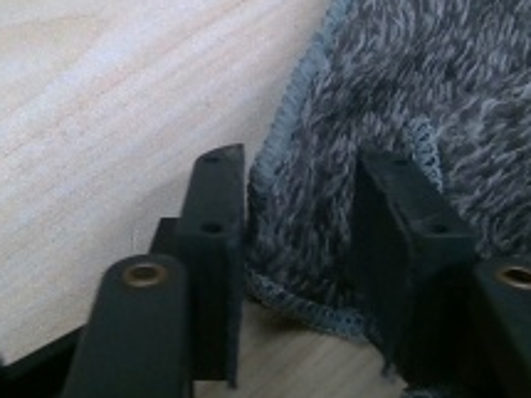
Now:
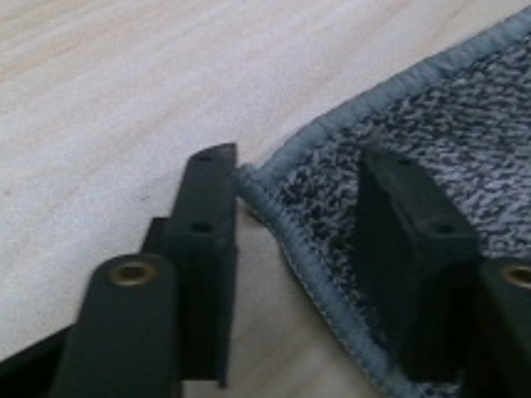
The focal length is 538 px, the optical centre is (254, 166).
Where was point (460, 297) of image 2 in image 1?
on the gripper
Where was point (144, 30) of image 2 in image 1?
out of view
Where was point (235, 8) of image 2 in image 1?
out of view
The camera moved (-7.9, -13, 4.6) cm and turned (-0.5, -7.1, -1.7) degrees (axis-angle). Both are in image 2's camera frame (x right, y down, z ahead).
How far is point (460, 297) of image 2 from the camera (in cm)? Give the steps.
Match in image 1: it moves with the camera, so can't triangulate
Estimated depth ≈ 7.2 cm
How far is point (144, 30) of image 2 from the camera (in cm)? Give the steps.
Match in image 1: out of view, so can't triangulate
Estimated depth ≈ 13.2 cm
